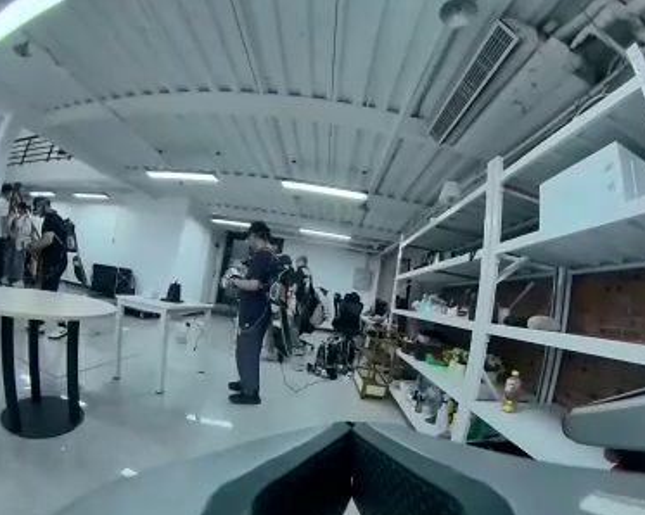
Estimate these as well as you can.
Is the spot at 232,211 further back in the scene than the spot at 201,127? Yep
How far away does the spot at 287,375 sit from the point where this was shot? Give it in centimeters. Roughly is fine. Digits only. 299
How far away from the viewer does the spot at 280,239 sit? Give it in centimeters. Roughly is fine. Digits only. 559
